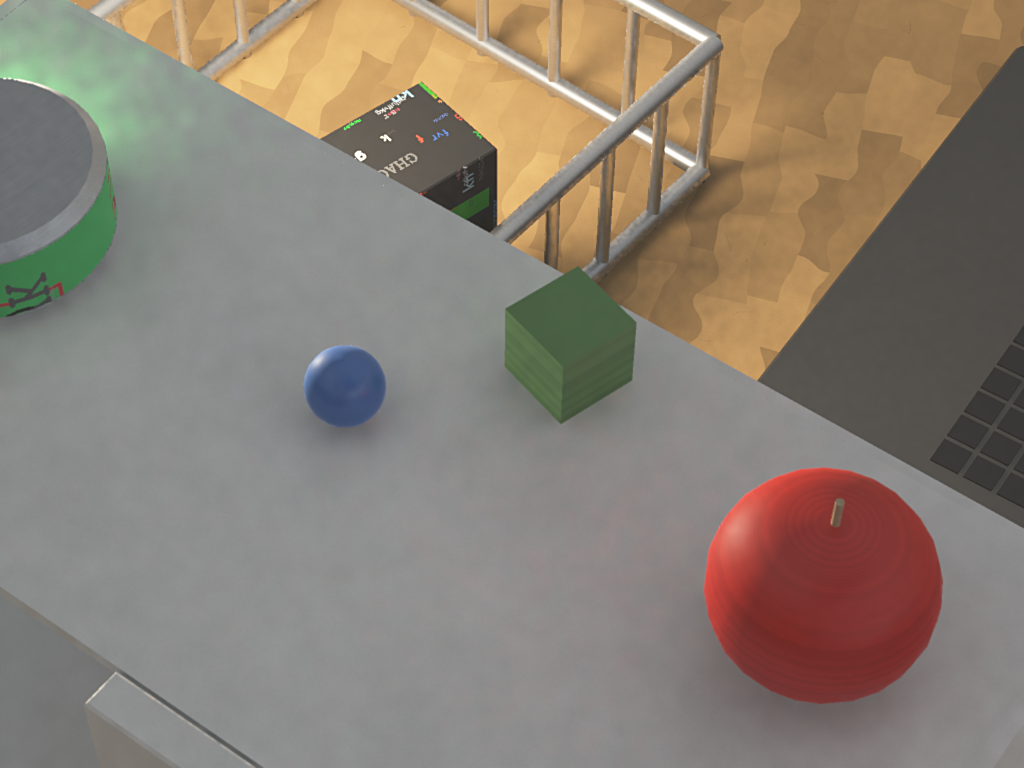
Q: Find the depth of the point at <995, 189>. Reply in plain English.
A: Estimated at 1297 mm.
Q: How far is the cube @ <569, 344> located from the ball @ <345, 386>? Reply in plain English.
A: That's roughly 70 mm.
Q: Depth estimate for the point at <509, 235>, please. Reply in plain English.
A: Estimated at 1144 mm.
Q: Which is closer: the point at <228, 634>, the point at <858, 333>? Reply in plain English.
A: The point at <228, 634> sits closer.
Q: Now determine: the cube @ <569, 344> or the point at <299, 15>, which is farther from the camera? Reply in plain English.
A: The point at <299, 15>, I'd say.
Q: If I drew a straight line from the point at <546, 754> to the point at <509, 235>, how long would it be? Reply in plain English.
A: approx 519 mm
